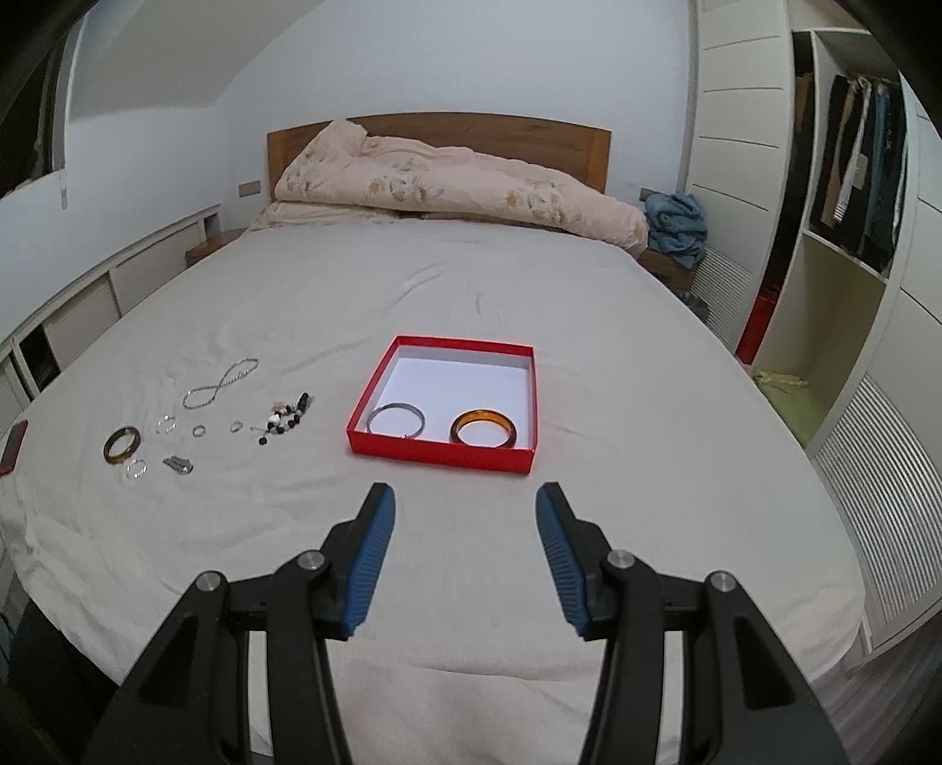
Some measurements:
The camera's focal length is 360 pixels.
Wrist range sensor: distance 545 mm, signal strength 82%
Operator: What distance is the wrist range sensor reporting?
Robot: 545 mm
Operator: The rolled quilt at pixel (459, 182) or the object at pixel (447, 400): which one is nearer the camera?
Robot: The object at pixel (447, 400) is the nearer one.
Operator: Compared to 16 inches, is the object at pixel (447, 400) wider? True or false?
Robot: false
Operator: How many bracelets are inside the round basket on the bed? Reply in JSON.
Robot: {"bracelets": 2, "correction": "The container on the bed is a square-cornered open box, not a round basket."}
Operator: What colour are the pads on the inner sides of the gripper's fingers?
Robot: Blue
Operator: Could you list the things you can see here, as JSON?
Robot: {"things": ["bed", "headboard", "quilt", "open box", "bangles", "rings", "beaded jewellery", "silver chain or bracelet", "phone-like object", "wardrobe", "hanging clothes", "bundled cloth", "gripper fingers"]}
